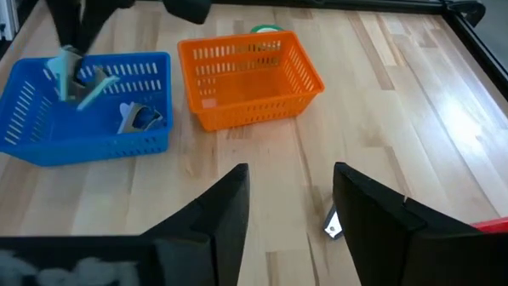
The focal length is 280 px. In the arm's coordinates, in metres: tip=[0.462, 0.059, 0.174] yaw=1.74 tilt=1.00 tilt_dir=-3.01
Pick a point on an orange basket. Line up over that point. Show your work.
Orange basket: pixel (254, 82)
Going straight down, the gripper lands at: (268, 267)
Error right in the picture: about -0.022 m
Error up in the picture: about 0.231 m
Picture right, in the arm's axes = (cos(yaw), sin(yaw)) = (cos(1.74), sin(1.74)) = (-0.168, 0.986)
Picture up, in the arm's axes = (-sin(yaw), cos(yaw)) = (-0.986, -0.168)
Move = error right * picture right + error up * picture up = -0.022 * (-0.168, 0.986) + 0.231 * (-0.986, -0.168) = (-0.224, -0.060) m
Goal = tip + move = (0.462, 0.059) + (-0.224, -0.060) = (0.238, -0.001) m
Distance to move = sqrt((-0.224)^2 + (-0.060)^2) = 0.232 m
Lined up to begin with (within 0.02 m)? 0.232 >= 0.02, so no
